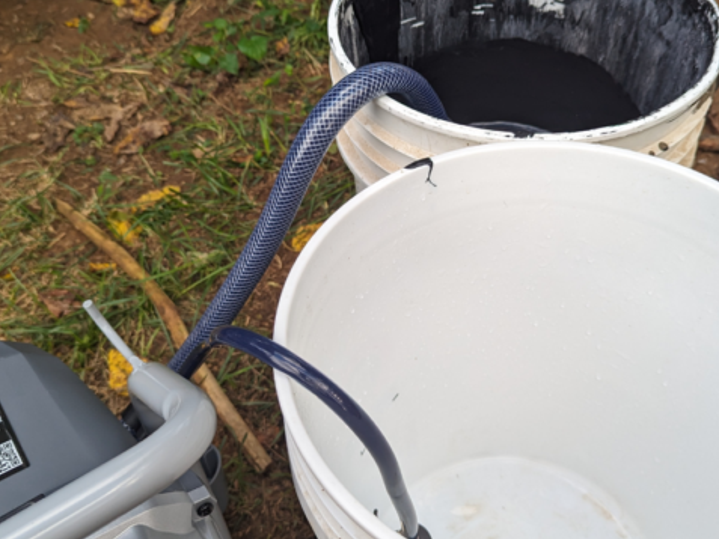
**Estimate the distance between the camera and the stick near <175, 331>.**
Maybe 84.6 cm.

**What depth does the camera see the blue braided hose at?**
It's 59.7 cm away.

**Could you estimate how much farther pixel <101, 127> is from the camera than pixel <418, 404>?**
I'd say 33.6 cm.

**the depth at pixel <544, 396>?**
Depth: 71.6 cm.

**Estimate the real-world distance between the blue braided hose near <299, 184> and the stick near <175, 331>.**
~30.8 cm

